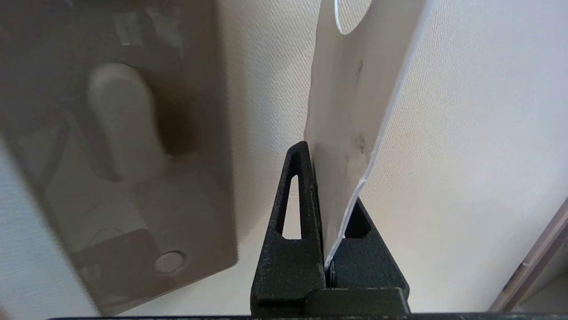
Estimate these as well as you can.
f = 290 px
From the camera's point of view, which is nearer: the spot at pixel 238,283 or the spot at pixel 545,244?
The spot at pixel 238,283
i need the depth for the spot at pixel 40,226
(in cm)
About 12.1 centimeters
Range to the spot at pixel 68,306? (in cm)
About 14.7 centimeters
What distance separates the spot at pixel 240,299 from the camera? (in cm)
About 21.6 centimeters
